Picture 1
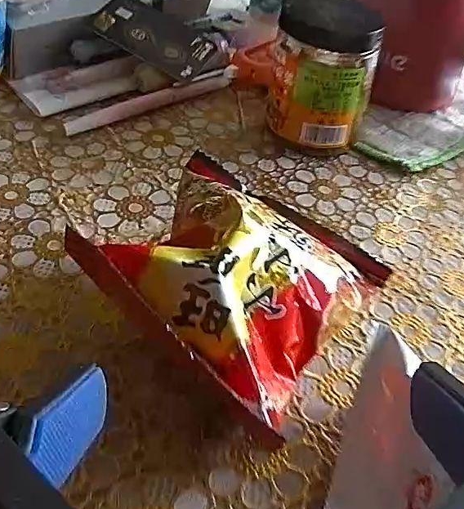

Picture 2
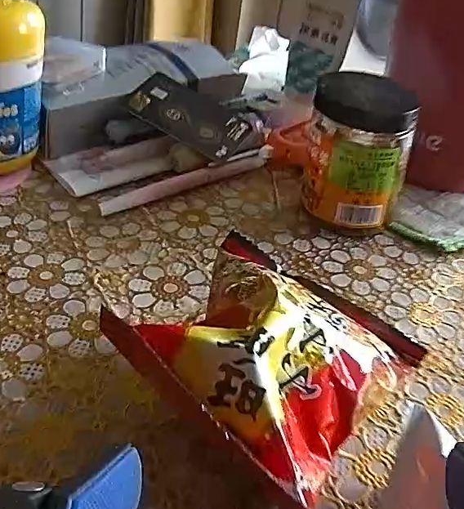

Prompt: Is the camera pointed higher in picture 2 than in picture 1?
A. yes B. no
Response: A

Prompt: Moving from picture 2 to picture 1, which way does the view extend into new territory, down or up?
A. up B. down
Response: B

